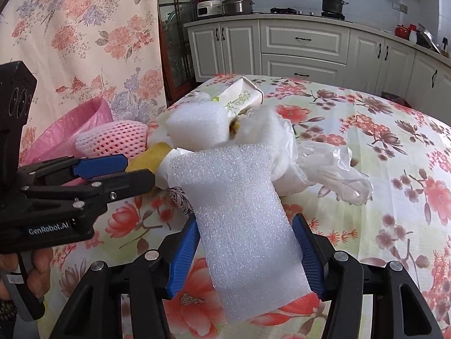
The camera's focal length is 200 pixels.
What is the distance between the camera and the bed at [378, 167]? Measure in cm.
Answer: not in this picture
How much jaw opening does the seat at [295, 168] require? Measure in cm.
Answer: seat not visible
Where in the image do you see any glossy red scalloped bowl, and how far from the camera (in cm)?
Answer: glossy red scalloped bowl not found
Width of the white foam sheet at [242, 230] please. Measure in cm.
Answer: 5
